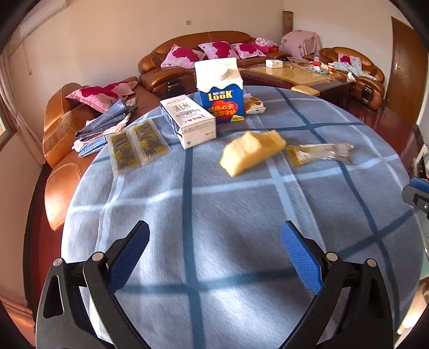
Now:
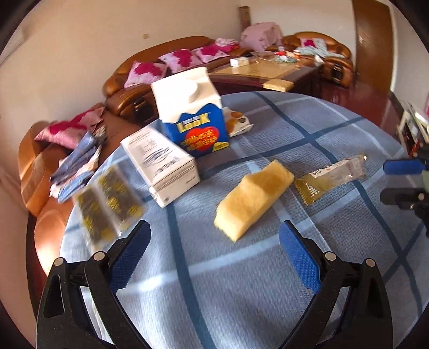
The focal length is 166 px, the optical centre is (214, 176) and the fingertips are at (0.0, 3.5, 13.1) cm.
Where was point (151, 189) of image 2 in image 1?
[178, 135]
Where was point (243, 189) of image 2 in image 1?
[245, 138]
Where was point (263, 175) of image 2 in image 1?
[262, 135]
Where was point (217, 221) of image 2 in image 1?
[222, 162]
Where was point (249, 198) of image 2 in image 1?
[247, 144]
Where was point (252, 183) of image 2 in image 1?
[252, 136]
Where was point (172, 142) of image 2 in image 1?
[201, 107]
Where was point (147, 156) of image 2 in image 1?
[180, 112]
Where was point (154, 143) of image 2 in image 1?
[187, 105]
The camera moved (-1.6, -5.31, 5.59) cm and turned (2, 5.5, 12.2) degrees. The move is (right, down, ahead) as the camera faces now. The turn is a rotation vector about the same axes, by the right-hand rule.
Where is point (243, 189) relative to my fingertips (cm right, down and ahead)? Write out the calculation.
Match in image 1: (245, 138)
Lens distortion: small
Corrected for the turn = (245, 138) rotated by (-2, -5.5, -12.2) degrees = (221, 140)
Disparity in y = 140 - 189 = -49 px
Pixels from centre = 140 - 176 = -36 px
Depth = (focal length * move down - pixels from centre * move ahead) / disparity = (166 * (-5.31) - (-36) * 5.59) / (-49) = (-881.46 - (-201.24)) / (-49) = -680.22 / (-49) = 13.9 cm
Right of the camera = (x - centre x) * depth / focal length = (243 - 214) * 13.9 / 166 = 2.4 cm
Down from the camera = (y - centre y) * depth / focal length = (189 - 176) * 13.9 / 166 = 1.1 cm
From the fingertips = (right, down, depth) - fingertips = (2.4, 1.1, 13.9) - (0.0, 3.5, 13.1) = (2.4, -2.4, 0.8) cm
Would the fingertips close on that exact spot? no
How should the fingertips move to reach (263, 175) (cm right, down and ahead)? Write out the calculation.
Match in image 1: (262, 135)
Lens distortion: too large to triangulate
Depth ~ 14.9 cm
Right of the camera ~ 4.6 cm
Down from the camera ~ -0.1 cm
From the fingertips = (right, down, depth) - fingertips = (4.6, -0.1, 14.9) - (0.0, 3.5, 13.1) = (4.6, -3.6, 1.8) cm
Would the fingertips close on that exact spot? no
